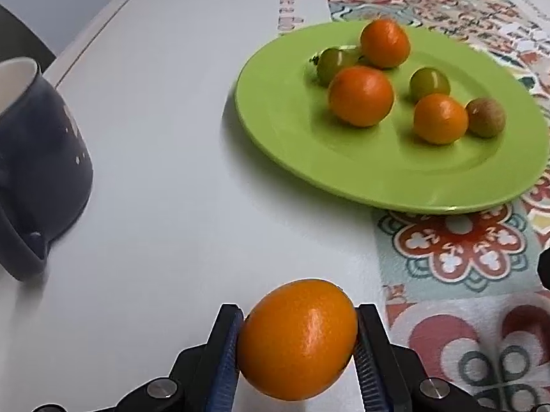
Input: is the orange near [296, 342] thinner than 69 mm across
a. No
b. Yes
Output: b
Input: Can you tell me which is farther away, the orange near [296, 342] or the dark mug near [5, 137]?
a. the dark mug
b. the orange
Output: a
Input: Need depth of the brown kiwi-like fruit near [487, 117] from the camera.
a. 225 mm
b. 378 mm
Output: a
